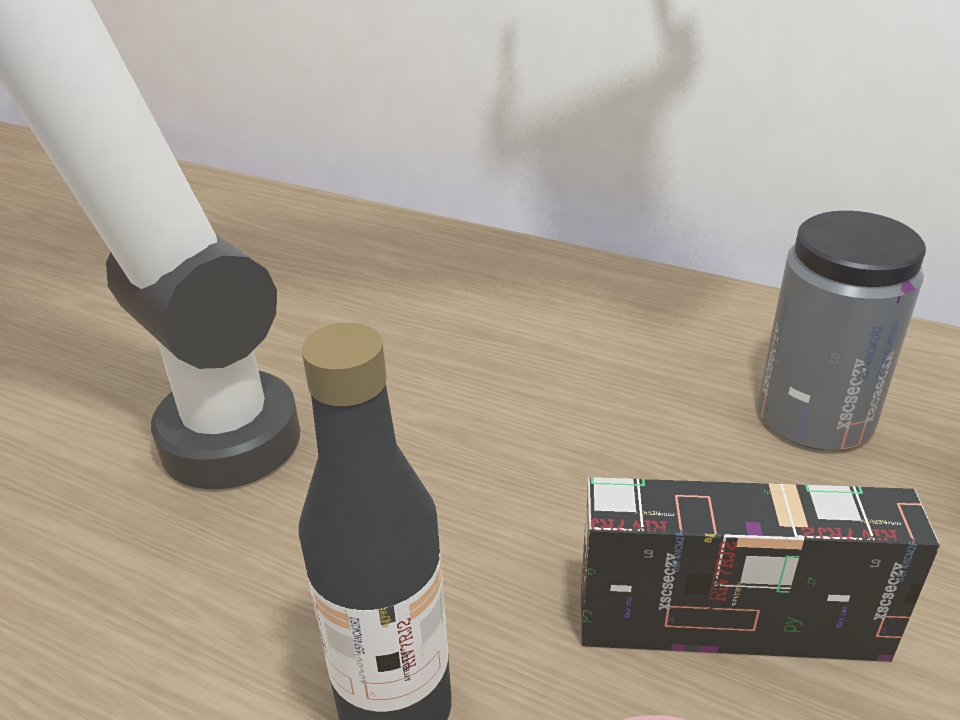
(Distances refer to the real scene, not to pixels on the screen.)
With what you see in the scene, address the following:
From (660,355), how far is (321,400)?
43.0 centimetres

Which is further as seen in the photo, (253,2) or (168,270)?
(253,2)

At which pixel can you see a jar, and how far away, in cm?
(839, 327), 54.5 cm

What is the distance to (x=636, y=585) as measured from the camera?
452mm

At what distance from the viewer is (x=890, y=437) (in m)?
0.618

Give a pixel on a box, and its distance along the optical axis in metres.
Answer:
[752,567], 0.438 metres

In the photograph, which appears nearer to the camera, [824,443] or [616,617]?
[616,617]

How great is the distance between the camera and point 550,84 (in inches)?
33.51

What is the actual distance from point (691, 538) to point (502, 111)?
58.0cm

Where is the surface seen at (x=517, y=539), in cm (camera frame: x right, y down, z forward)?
(2.4, 11.3, 55.1)

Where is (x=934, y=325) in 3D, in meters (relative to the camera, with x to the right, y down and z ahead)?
(0.377, -0.029, 0.727)

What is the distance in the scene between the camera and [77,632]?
504 mm

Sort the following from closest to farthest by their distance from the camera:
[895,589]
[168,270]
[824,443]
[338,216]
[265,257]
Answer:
[895,589] < [168,270] < [824,443] < [265,257] < [338,216]

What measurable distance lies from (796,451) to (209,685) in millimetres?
406

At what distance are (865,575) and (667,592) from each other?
0.097m

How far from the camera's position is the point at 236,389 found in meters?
0.576

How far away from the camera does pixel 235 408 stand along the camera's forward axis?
0.582 meters

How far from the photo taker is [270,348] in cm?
72.7

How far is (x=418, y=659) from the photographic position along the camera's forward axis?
40.1 cm
